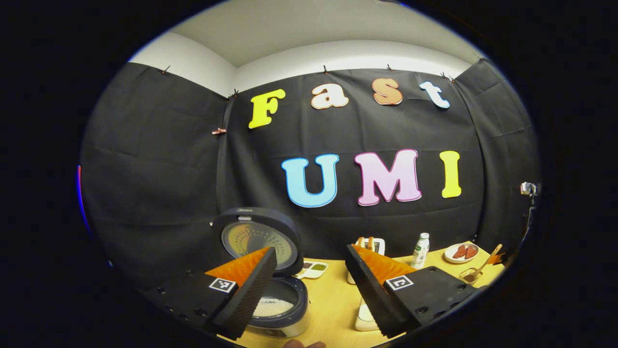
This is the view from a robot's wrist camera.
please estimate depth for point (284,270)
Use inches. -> 14.2
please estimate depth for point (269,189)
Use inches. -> 36.8
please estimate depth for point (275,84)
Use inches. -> 39.3
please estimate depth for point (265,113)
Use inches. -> 38.7
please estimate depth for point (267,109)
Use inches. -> 38.7
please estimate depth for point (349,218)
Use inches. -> 31.2
